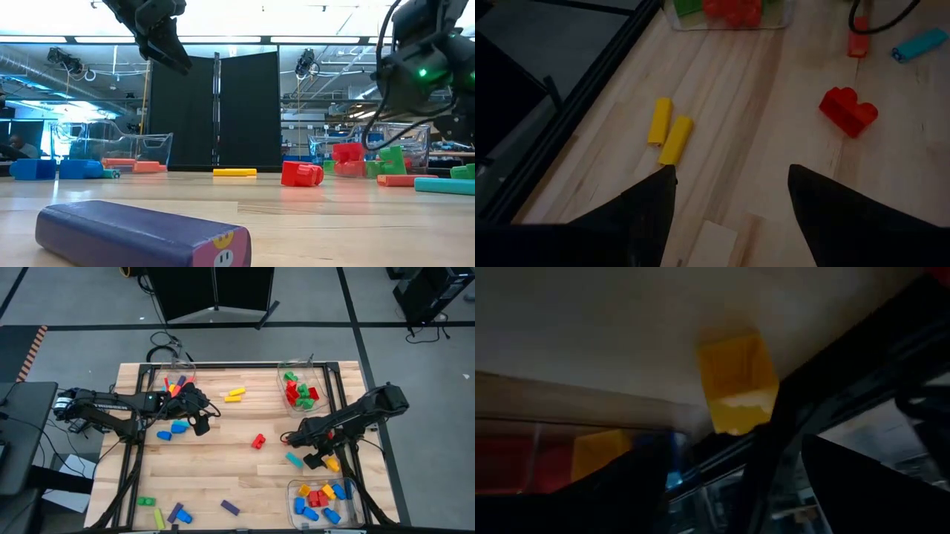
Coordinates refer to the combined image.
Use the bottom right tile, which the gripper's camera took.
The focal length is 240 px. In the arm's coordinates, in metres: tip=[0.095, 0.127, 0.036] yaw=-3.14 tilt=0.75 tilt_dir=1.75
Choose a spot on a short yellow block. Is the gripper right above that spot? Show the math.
Short yellow block: at (738, 378)
Going straight down, the gripper lands at: (732, 416)
Error right in the picture ≈ 0.003 m
Error up in the picture ≈ 0.016 m
Picture right, in the arm's axes = (cos(yaw), sin(yaw)) = (cos(-3.14), sin(-3.14)) = (-1.000, -0.002)
Picture up, in the arm's axes = (-sin(yaw), cos(yaw)) = (0.002, -1.000)
Move = error right × picture right + error up × picture up = 0.003 × (-1.000, -0.002) + 0.016 × (0.002, -1.000) = (-0.003, -0.016) m
New position = tip + move = (0.095, 0.127) + (-0.003, -0.016) = (0.092, 0.111) m
Distance to move = √((-0.003)² + (-0.016)²) = 0.016 m
Lined up (within 0.02 m)? 0.016 < 0.02, so yes
